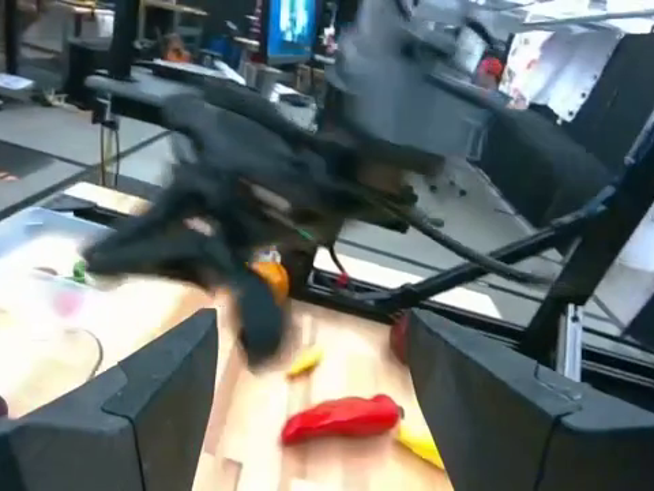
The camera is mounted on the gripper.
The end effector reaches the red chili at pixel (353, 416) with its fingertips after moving 3 in right, 9 in down and 10 in forward.
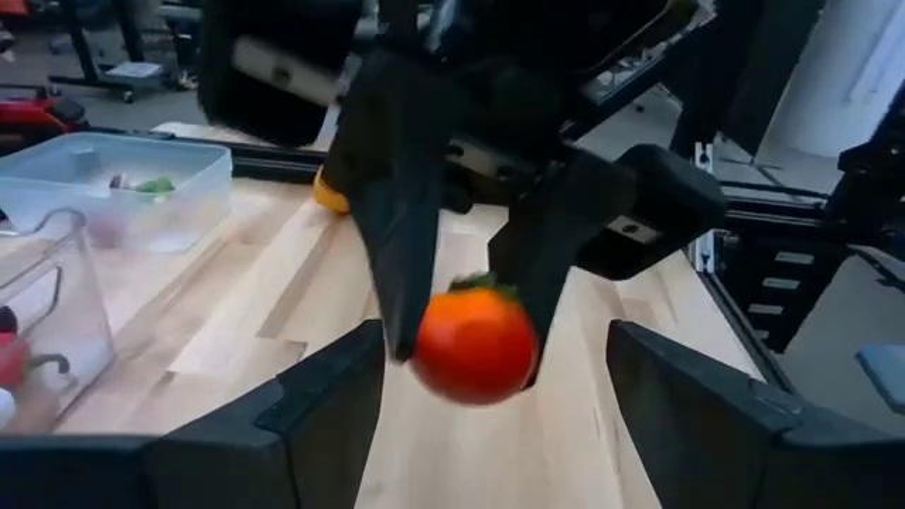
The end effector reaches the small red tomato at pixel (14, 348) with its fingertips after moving 10 in left, 3 in down and 5 in forward.
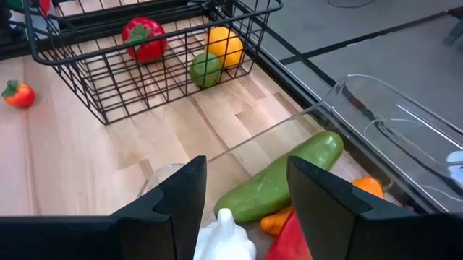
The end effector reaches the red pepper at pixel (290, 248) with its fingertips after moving 1 in right, 4 in down and 2 in forward.
